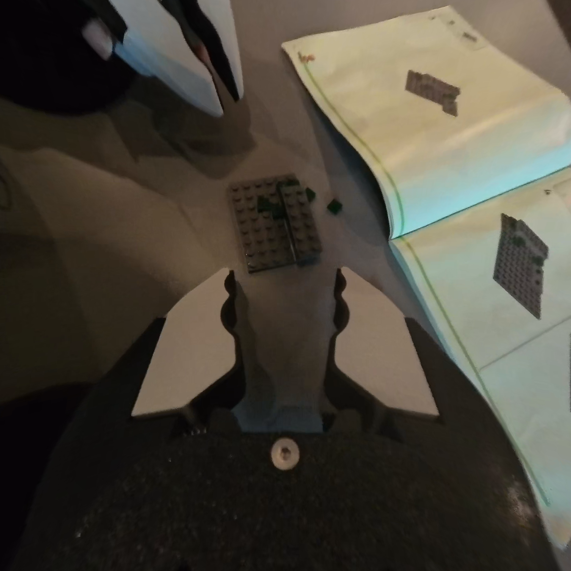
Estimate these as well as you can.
When point (96, 303) and the open instruction booklet at (463, 154) are compared by distance to the camera, the closer is point (96, 303).
The estimated distance from the long grey plate at (301, 222) to the open instruction booklet at (463, 154) is 12.5 centimeters.
The distance from the camera to the long grey plate at (301, 222) is 15.6 centimeters.
The distance separating point (309, 327) and point (339, 401) is roughly 7.9 centimeters.
In camera coordinates, point (309, 327) has a depth of 15.3 centimeters.
Looking through the camera, point (385, 511) is about 4.2 centimeters away.
Measured in 3D, the distance from point (422, 150) to point (324, 262) is 10.3 centimeters.
